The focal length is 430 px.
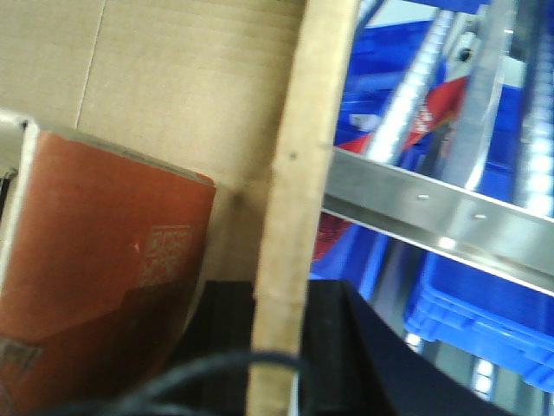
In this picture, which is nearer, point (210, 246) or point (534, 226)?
point (210, 246)

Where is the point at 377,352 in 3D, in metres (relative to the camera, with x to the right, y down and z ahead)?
(0.019, 0.029, 0.080)

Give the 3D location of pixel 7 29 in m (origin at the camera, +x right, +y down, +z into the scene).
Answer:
(-0.178, -0.109, 0.284)

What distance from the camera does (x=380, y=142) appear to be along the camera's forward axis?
52.2 centimetres

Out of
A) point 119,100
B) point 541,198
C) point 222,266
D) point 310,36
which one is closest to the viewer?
point 310,36

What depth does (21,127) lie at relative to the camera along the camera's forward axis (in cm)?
9.2

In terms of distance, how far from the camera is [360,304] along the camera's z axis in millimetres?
99

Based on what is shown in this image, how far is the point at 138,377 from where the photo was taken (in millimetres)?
158

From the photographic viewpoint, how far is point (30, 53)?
280 mm

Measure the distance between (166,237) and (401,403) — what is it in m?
0.11

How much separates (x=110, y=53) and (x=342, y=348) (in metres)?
0.25

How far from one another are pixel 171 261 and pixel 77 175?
0.07 meters

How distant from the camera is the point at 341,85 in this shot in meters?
0.07

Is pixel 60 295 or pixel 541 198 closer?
pixel 60 295

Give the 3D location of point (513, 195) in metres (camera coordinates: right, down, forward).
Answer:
(0.258, 0.001, 0.473)

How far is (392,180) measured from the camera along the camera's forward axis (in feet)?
1.38

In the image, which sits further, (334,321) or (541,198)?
(541,198)

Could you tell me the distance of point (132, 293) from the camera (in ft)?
0.45

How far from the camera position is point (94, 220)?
0.11 meters

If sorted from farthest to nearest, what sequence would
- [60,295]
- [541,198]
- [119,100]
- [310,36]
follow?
[541,198] > [119,100] > [60,295] > [310,36]

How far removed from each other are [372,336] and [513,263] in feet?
1.34

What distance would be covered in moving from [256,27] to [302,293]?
22.1 centimetres

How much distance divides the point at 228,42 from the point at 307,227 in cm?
21.8
